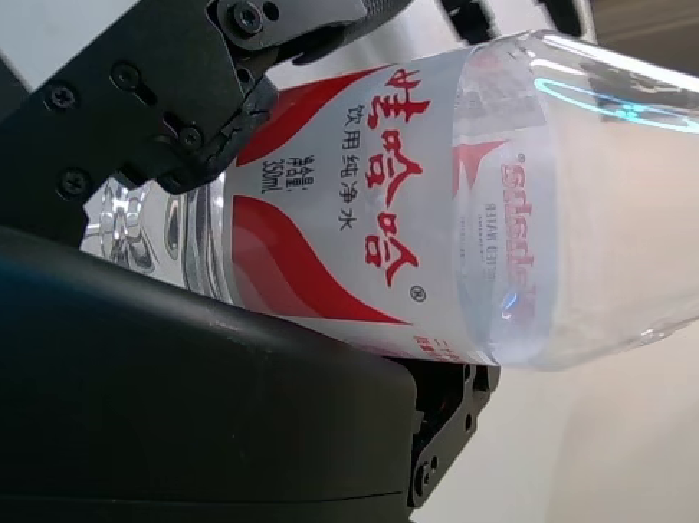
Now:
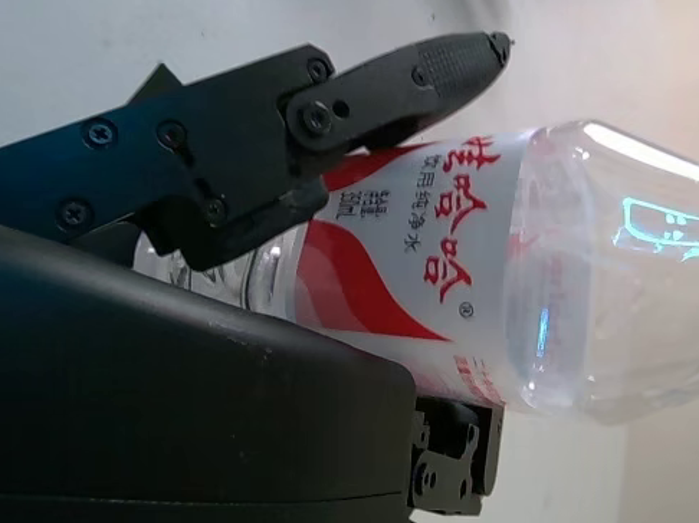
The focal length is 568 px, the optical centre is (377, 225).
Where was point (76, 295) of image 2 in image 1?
on the gripper
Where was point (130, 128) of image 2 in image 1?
on the gripper
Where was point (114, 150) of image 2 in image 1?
on the gripper
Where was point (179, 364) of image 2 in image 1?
on the gripper
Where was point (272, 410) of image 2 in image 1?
on the gripper
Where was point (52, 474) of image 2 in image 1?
on the gripper
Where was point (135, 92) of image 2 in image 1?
out of view
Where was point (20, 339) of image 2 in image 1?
on the gripper
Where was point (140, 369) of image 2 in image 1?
on the gripper
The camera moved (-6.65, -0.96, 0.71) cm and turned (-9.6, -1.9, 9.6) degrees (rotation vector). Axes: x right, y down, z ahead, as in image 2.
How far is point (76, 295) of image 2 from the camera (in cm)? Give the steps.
In image 1: it moves with the camera, so can't triangulate
Depth by eye: about 5.4 cm
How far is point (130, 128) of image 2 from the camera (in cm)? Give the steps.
In image 1: it moves with the camera, so can't triangulate
Depth by eye: about 7.1 cm
